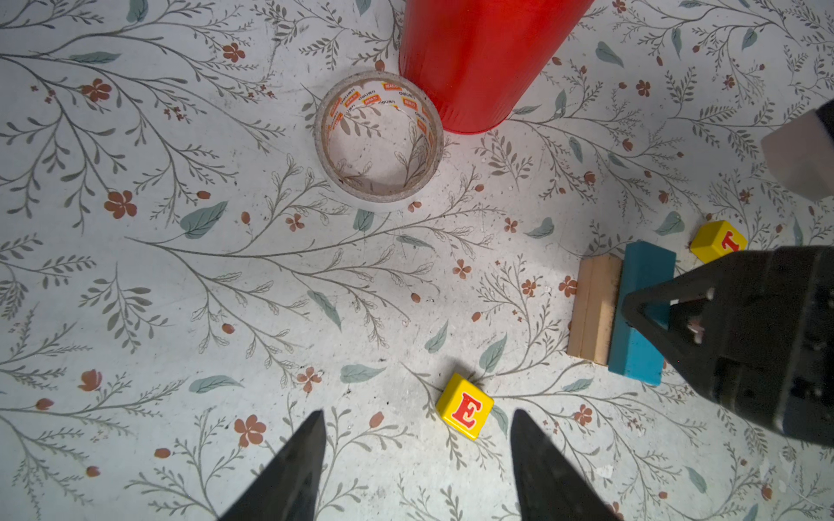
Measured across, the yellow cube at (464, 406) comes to 1.3 in.
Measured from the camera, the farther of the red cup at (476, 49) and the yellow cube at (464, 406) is the yellow cube.
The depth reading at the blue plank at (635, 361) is 7.8 in.
